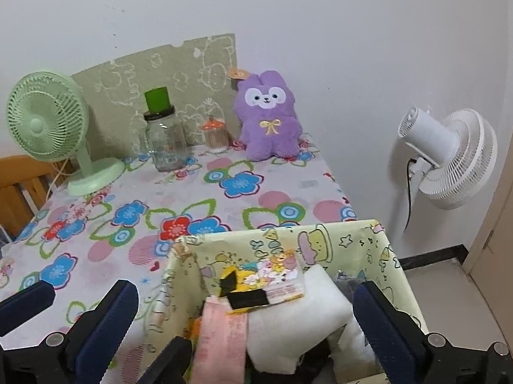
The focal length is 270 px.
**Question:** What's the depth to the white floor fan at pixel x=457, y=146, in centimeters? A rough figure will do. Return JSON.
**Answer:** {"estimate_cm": 49}

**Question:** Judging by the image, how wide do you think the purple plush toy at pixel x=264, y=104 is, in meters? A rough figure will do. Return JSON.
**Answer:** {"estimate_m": 0.12}

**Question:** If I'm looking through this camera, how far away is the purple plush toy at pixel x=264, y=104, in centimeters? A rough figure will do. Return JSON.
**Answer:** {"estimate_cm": 54}

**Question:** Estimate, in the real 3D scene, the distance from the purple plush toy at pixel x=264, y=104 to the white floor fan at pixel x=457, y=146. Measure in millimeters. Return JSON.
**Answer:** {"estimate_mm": 490}

